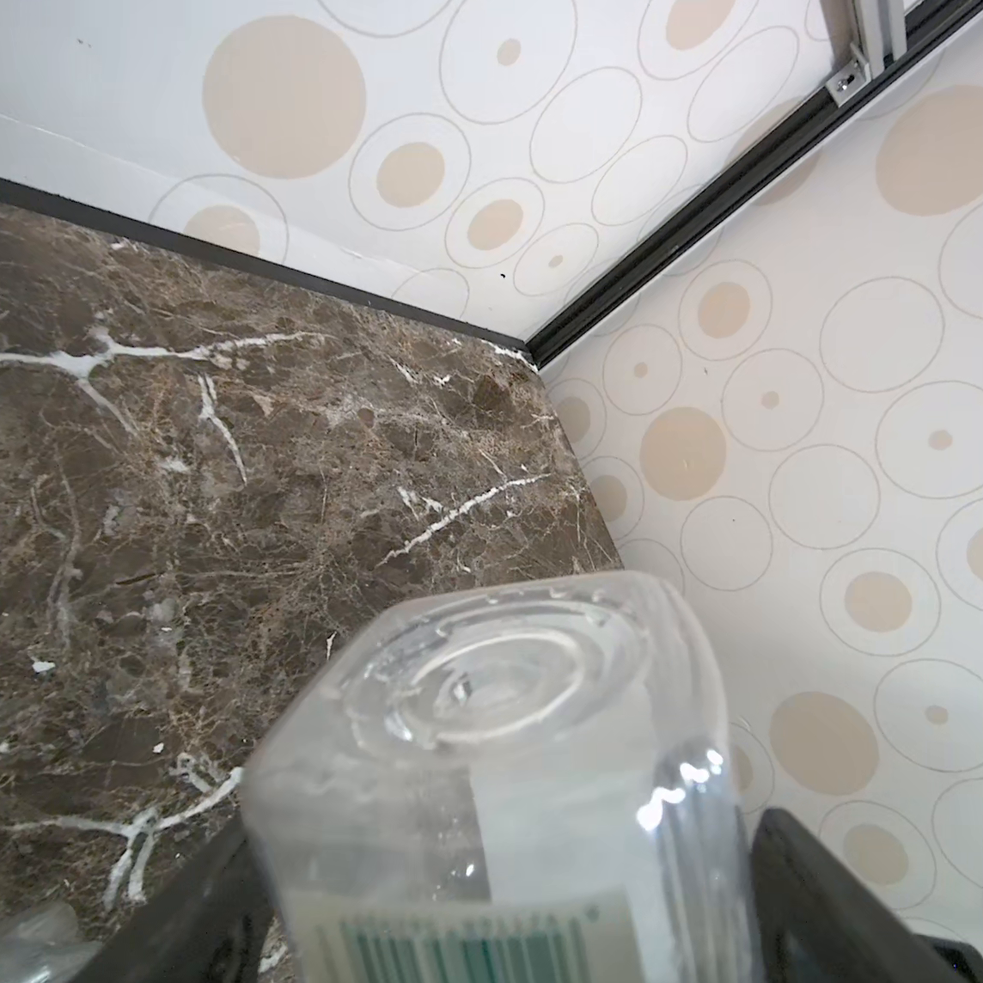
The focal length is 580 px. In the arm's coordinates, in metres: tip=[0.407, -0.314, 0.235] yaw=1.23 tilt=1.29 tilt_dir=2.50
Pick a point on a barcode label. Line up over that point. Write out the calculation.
Barcode label: at (454, 964)
Where the gripper would land: (72, 959)
Gap right in the image ≈ -0.012 m (measured parallel to the ground, though from here the point appears right of the landing spot)
Gap up in the image ≈ -0.015 m
Image right, in the arm's axes = (cos(yaw), sin(yaw)) = (cos(1.23), sin(1.23)) = (0.334, 0.942)
Image up, in the arm's axes = (-sin(yaw), cos(yaw)) = (-0.942, 0.334)
Move = gap right × image right + gap up × image up = -0.012 × (0.334, 0.942) + (-0.015) × (-0.942, 0.334) = (0.010, -0.016) m
Target = tip + move = (0.407, -0.314) + (0.010, -0.016) = (0.417, -0.330) m
Length of the move = √(0.010² + (-0.016)²) = 0.019 m
Lined up before the move (within 0.02 m)? 0.019 < 0.02, so yes
